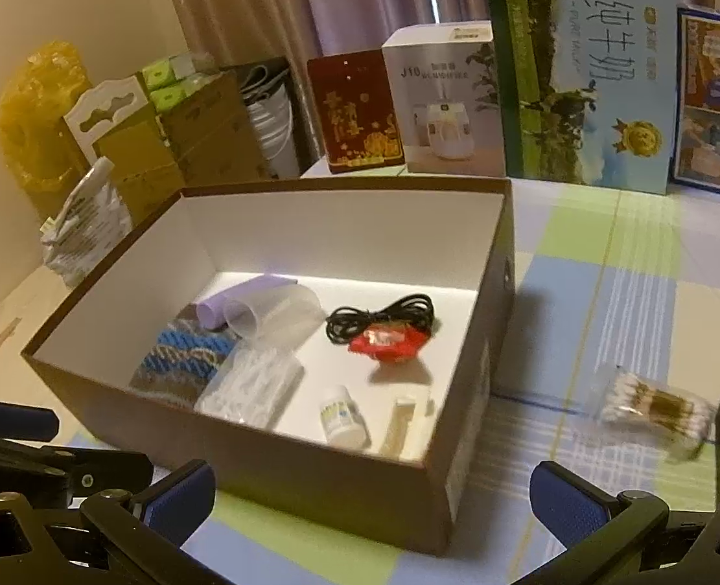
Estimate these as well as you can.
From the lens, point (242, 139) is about 1.376 m away.
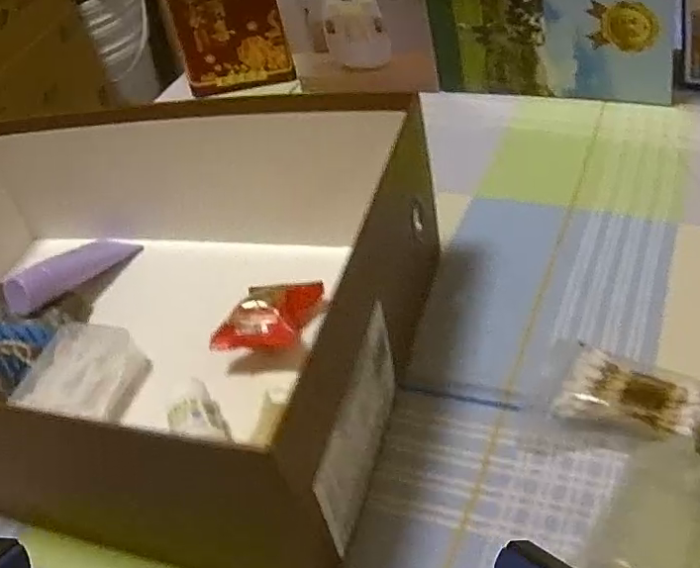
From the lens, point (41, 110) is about 1.266 m away.
